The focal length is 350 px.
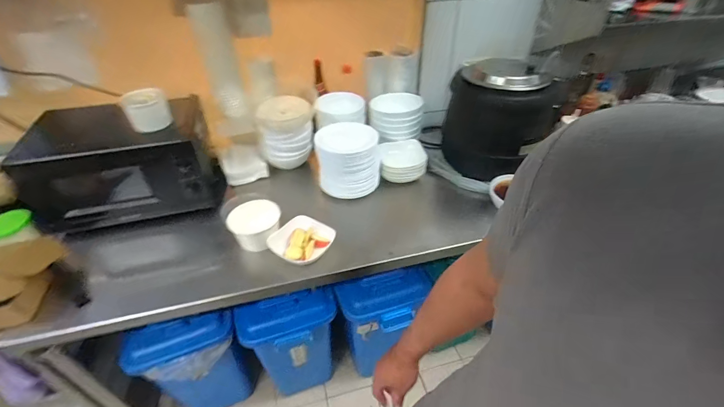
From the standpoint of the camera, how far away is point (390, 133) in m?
1.337

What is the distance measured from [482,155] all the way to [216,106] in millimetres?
1062

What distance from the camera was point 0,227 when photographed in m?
1.021

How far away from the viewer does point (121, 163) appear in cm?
100.8

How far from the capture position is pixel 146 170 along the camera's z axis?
1024 mm

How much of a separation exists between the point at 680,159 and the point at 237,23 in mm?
1414

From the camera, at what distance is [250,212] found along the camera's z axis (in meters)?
1.015

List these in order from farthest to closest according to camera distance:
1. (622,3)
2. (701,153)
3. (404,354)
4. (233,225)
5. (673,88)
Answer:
1. (673,88)
2. (622,3)
3. (233,225)
4. (404,354)
5. (701,153)

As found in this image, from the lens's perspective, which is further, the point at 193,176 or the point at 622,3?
the point at 622,3

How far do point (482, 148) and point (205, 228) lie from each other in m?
0.988

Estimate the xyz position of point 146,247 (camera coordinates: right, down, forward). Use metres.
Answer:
(-0.669, 0.137, 1.073)

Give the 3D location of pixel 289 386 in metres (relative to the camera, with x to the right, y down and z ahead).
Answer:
(-0.320, 0.813, 1.538)

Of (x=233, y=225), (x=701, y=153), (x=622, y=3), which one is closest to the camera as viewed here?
(x=701, y=153)

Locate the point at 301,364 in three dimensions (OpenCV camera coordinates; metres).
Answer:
(-0.252, 0.672, 1.440)

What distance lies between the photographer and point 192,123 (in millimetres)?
1044

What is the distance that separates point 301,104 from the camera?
4.136ft

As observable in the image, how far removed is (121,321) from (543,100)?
4.467ft

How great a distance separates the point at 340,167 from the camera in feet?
3.666

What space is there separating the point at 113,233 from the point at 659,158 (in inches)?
50.81

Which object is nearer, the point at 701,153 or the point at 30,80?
the point at 701,153

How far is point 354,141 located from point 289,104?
0.289 m

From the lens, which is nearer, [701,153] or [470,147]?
[701,153]

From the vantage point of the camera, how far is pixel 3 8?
1035 millimetres
